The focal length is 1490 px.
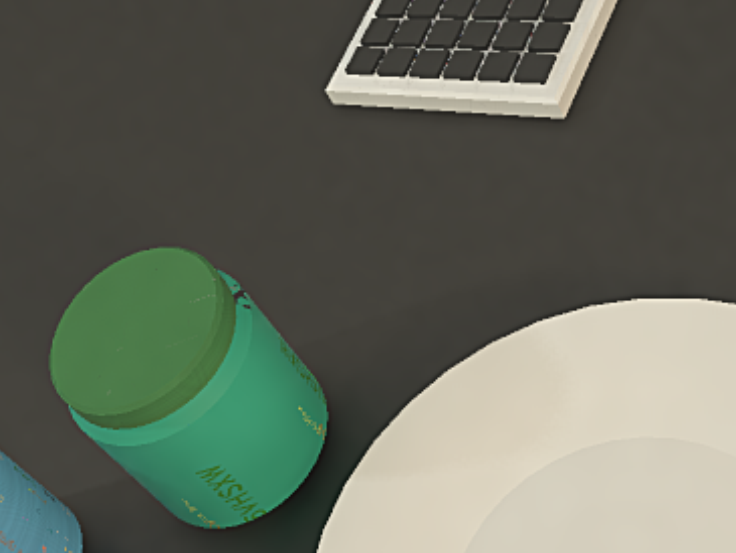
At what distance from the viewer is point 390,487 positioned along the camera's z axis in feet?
1.939

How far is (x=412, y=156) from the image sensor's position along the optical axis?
2.361ft

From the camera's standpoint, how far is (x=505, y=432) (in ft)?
1.947

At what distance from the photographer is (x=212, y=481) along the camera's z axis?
59.9 cm

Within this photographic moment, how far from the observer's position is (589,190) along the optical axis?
2.174 ft

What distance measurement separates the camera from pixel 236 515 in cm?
62.0

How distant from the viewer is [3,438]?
721mm

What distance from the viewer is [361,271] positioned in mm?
690

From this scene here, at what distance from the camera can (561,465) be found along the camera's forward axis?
0.582 m
